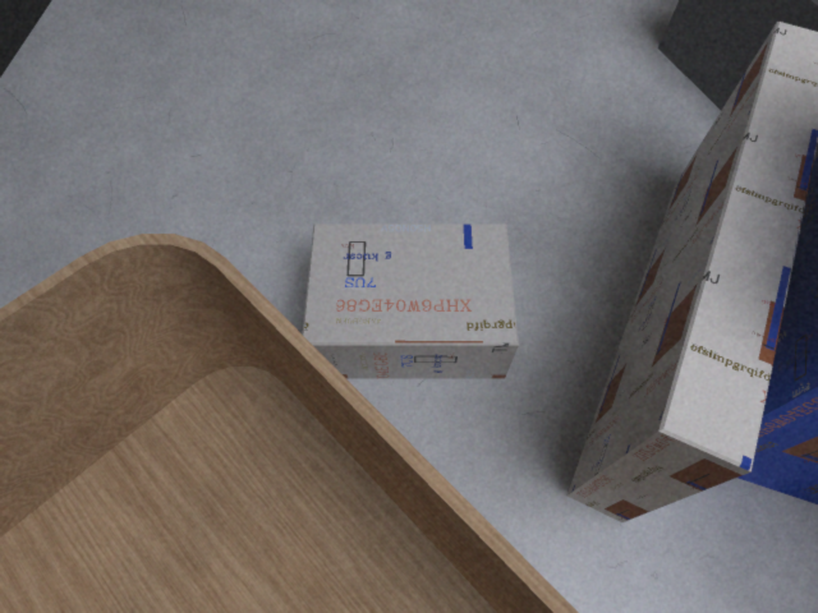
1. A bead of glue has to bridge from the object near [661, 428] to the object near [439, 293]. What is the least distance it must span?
4.2 cm
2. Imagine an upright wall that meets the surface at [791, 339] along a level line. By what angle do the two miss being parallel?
0°
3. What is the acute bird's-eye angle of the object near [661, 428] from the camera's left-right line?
64°
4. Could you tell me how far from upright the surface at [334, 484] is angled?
90°
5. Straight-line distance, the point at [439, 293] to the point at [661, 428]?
10.9 cm
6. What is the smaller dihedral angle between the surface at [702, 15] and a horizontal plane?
90°
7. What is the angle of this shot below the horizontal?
62°
